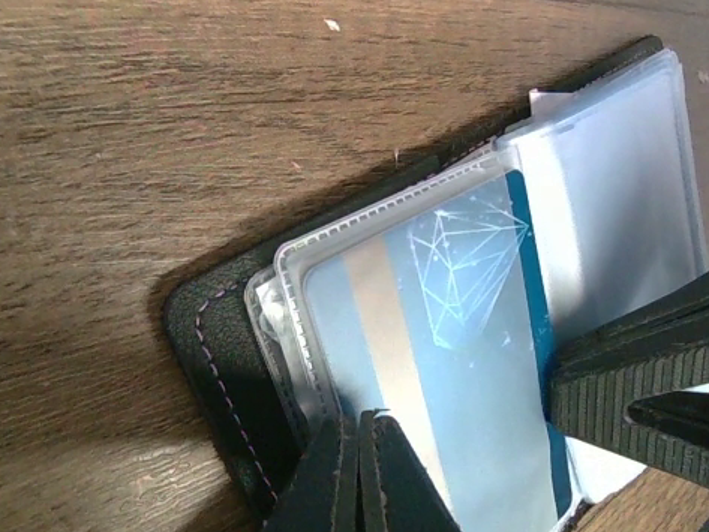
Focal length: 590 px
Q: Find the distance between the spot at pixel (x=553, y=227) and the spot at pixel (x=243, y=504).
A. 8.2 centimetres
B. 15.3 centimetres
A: A.
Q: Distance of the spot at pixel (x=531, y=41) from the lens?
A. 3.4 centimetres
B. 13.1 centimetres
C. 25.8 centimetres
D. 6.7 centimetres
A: B.
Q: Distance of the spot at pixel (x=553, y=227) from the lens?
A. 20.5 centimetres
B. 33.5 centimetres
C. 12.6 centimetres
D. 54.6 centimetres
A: C.
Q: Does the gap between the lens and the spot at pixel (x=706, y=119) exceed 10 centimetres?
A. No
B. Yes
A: B.
